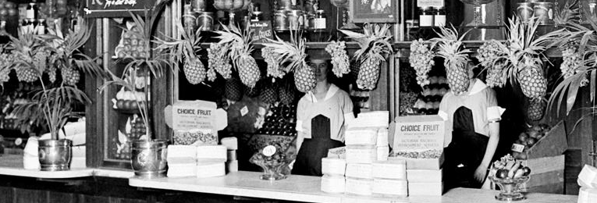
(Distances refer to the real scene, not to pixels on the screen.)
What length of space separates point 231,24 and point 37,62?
1.43 m

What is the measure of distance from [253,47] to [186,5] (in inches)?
24.9

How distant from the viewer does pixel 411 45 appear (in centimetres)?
549

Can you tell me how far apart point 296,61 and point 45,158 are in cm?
190

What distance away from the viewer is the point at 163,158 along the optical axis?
6098mm

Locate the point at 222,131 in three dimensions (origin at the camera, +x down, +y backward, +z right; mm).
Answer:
(242, -7629, -614)

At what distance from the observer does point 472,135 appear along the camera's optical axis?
6.62 m

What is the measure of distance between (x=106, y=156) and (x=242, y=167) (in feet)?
4.97

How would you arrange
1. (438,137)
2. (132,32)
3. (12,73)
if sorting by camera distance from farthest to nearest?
(12,73)
(132,32)
(438,137)

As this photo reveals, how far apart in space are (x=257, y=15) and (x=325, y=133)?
3.59 feet

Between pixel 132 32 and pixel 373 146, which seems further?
pixel 132 32

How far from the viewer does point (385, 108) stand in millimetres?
5693

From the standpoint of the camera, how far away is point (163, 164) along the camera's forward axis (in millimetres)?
6099

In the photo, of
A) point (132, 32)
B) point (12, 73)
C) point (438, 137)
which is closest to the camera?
point (438, 137)

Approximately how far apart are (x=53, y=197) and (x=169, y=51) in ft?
4.36

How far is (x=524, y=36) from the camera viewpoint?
5.38m

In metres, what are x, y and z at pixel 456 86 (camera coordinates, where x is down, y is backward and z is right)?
(-0.09, -5.54, 0.91)

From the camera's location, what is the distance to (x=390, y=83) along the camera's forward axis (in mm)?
5683

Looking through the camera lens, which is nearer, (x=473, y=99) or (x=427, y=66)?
(x=427, y=66)

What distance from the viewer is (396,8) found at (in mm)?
5591

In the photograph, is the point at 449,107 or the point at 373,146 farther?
the point at 449,107

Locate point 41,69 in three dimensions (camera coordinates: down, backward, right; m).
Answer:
(-0.22, -6.53, -1.78)

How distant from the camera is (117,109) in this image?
258 inches
